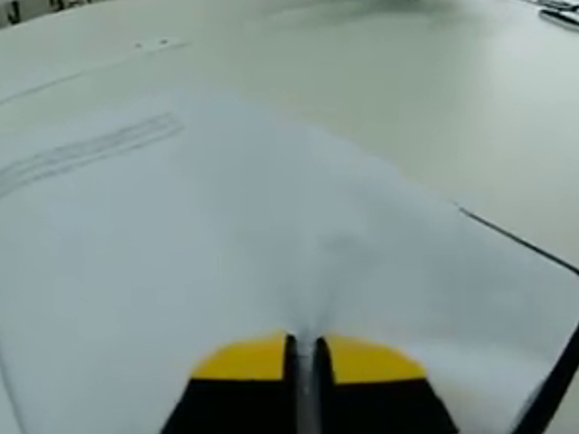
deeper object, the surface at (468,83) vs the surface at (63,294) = surface at (468,83)
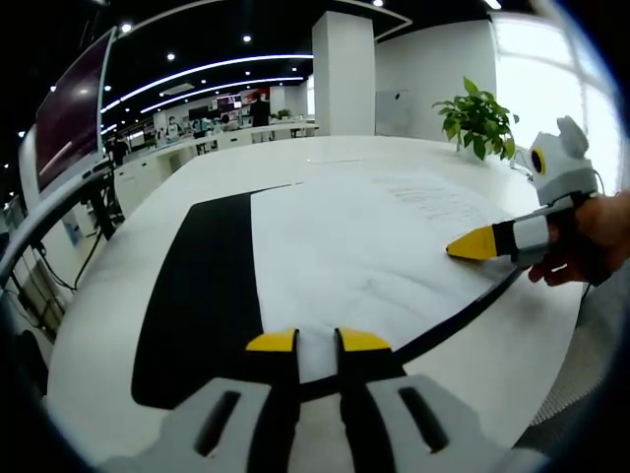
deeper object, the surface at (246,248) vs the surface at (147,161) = surface at (147,161)
